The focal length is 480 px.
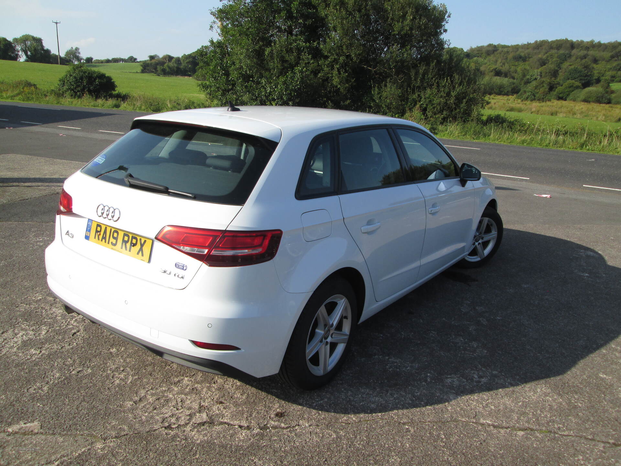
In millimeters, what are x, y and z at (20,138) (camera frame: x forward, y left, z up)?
(14141, 8628, 2812)

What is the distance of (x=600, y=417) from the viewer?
2.93 m

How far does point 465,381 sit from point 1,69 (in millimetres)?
74240

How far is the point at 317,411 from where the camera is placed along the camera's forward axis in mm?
2850

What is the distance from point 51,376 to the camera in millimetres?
3004

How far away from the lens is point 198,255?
7.91 feet

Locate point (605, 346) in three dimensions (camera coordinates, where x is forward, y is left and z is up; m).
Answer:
(3.82, -2.37, -0.91)

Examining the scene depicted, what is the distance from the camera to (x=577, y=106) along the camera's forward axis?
2312 inches

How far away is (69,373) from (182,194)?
148 centimetres

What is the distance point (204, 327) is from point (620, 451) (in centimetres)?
237

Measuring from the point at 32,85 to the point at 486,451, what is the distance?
141ft

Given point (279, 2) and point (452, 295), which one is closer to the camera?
point (452, 295)

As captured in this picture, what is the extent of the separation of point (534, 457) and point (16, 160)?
11.2 m

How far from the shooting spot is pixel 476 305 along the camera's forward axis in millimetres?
4473

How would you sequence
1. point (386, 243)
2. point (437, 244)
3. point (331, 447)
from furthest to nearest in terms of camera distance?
point (437, 244) > point (386, 243) > point (331, 447)

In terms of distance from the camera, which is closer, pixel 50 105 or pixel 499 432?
pixel 499 432

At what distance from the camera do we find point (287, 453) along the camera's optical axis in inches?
97.7

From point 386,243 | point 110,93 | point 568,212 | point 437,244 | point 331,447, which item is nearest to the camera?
point 331,447

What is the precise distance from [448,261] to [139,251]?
3.02 metres

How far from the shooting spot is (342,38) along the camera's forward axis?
26.2m

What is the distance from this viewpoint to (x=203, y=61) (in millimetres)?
28938

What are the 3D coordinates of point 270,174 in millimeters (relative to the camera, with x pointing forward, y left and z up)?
(2617, 222, 319)

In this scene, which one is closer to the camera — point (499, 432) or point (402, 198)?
point (499, 432)
